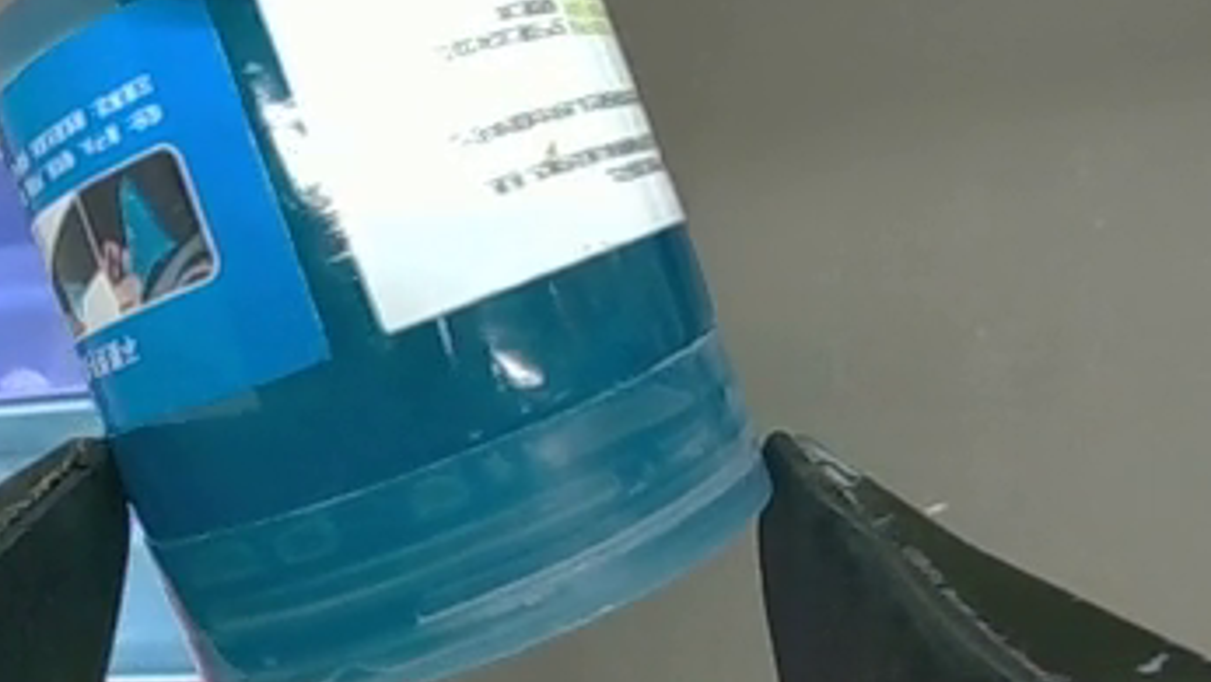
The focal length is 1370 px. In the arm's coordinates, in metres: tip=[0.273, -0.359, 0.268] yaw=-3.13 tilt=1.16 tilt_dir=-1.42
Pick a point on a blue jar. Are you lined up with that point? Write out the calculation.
Blue jar: pixel (351, 197)
Spot straight below the gripper: (436, 471)
Offset right in the picture ≈ 0.006 m (as if seen from straight overhead; perspective puts the point's pixel left of the landing spot)
Offset up in the picture ≈ 0.018 m
Picture right, in the arm's axes = (cos(yaw), sin(yaw)) = (cos(-3.13), sin(-3.13)) = (-1.000, -0.012)
Picture up, in the arm's axes = (-sin(yaw), cos(yaw)) = (0.012, -1.000)
Move = offset right × picture right + offset up × picture up = 0.006 × (-1.000, -0.012) + 0.018 × (0.012, -1.000) = (-0.006, -0.018) m
New position = tip + move = (0.273, -0.359) + (-0.006, -0.018) = (0.267, -0.377) m
Length of the move = √((-0.006)² + (-0.018)²) = 0.019 m
Lined up (within 0.02 m)? 0.019 < 0.02, so yes
